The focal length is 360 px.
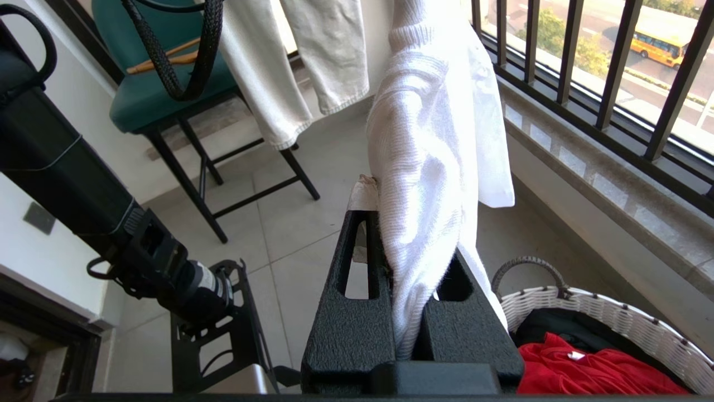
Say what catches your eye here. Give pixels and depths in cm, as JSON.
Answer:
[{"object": "woven white basket", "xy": [610, 320], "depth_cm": 61.2}]

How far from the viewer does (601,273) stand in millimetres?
947

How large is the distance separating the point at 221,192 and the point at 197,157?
19.6cm

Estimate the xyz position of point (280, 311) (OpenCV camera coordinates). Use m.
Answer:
(-0.259, 0.353, 1.173)

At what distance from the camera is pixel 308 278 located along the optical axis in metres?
1.231

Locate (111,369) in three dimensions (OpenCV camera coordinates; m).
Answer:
(-0.868, 0.580, 1.241)

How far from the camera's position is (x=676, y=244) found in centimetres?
68.5

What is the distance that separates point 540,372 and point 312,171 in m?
1.273

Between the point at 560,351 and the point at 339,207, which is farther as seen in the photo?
the point at 339,207

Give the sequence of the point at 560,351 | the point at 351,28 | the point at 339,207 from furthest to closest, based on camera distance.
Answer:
the point at 339,207 → the point at 351,28 → the point at 560,351

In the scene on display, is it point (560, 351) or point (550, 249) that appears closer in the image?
point (560, 351)

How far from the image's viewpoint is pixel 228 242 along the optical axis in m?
1.477

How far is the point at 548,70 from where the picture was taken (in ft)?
3.466

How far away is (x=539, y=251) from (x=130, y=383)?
1.365 metres

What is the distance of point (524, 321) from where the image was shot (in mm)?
661

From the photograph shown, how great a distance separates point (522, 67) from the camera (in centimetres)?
111.8

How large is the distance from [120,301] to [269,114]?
110.0 cm

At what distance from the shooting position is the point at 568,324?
24.75 inches
